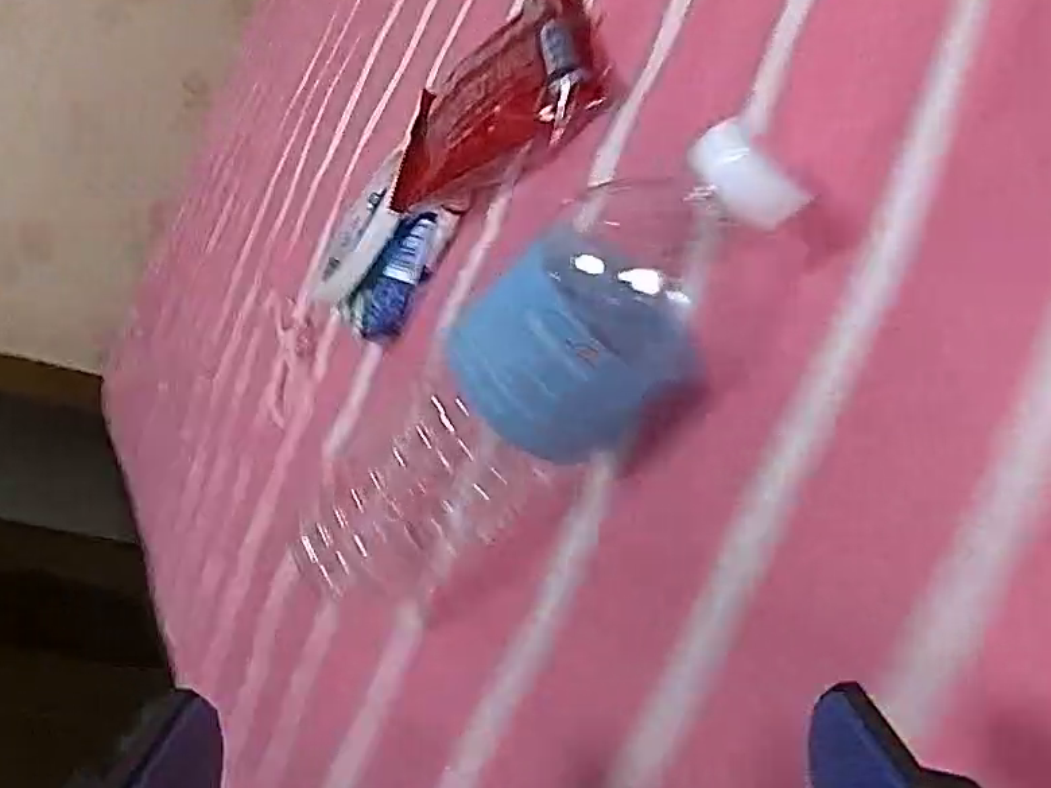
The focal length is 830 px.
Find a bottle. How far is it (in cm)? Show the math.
Pixel: (567, 348)
Edges: (473, 298), (618, 449)
Span in pixels = √((618 − 473)² + (449 − 298)²) = 209 px
Physical span ≈ 6.1 cm
Distance = focal length × physical span / span in pixels = 830 × 6.1 / 209 = 24.2 cm
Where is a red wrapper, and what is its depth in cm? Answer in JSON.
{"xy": [530, 86], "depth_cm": 31.6}
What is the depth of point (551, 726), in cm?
26.3
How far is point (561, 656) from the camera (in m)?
0.27
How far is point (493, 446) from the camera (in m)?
0.32
